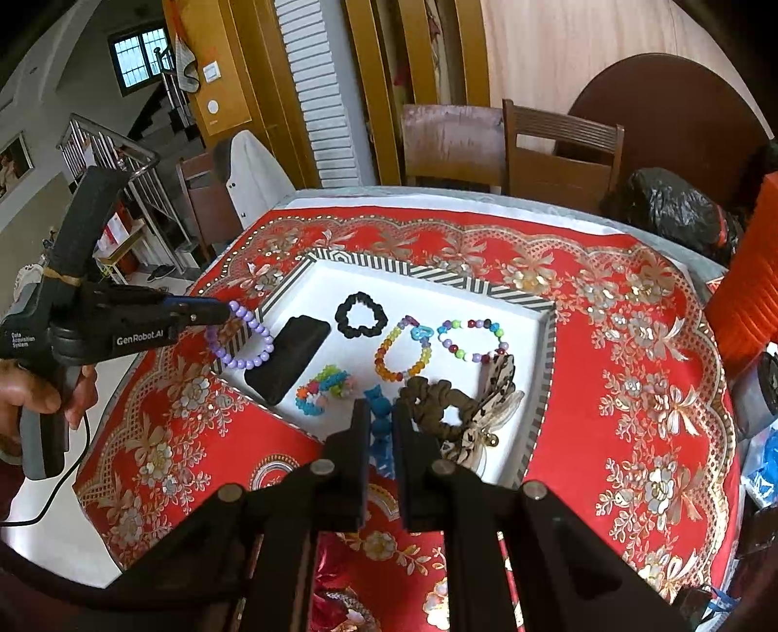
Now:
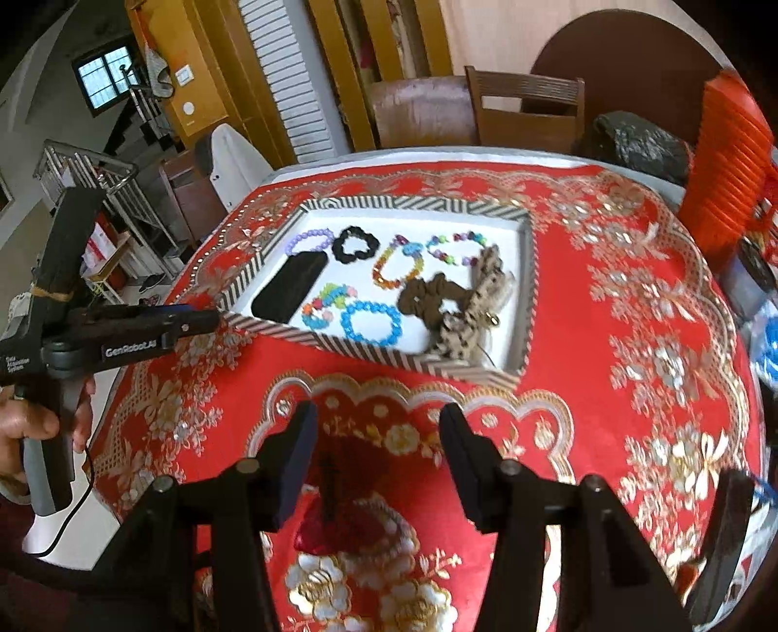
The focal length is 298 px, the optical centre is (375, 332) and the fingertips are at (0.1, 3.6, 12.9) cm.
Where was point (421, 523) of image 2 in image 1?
[388, 622]
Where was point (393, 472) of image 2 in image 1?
[367, 574]
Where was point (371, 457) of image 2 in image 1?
[349, 557]
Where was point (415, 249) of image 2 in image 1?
[424, 335]
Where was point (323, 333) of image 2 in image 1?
[314, 426]
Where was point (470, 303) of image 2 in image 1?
[472, 420]
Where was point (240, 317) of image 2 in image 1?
[232, 383]
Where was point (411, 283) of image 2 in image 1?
[414, 381]
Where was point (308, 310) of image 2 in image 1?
[302, 393]
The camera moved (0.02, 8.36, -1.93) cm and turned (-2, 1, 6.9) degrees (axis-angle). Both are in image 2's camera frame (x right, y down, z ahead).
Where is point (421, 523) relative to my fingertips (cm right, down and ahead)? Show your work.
Match in image 1: (388, 622)
Lens distortion: too large to triangulate
Depth ≈ 18.3 cm
Right of the camera ≈ 3.3 cm
Down from the camera ≈ 14.0 cm
From the fingertips = (right, down, depth) - fingertips = (3.3, 14.0, 18.3) - (0.1, 3.6, 12.9) = (3.2, 10.4, 5.4) cm
Is that point where the fingertips would close? no
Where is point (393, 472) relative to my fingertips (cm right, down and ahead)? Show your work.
Match in image 1: (367, 574)
Lens distortion: too large to triangulate
Depth ≈ 21.2 cm
Right of the camera ≈ 1.3 cm
Down from the camera ≈ 10.8 cm
From the fingertips = (right, down, depth) - fingertips = (1.3, 10.8, 21.2) - (0.1, 3.6, 12.9) = (1.2, 7.2, 8.3) cm
Is that point where the fingertips would close? no
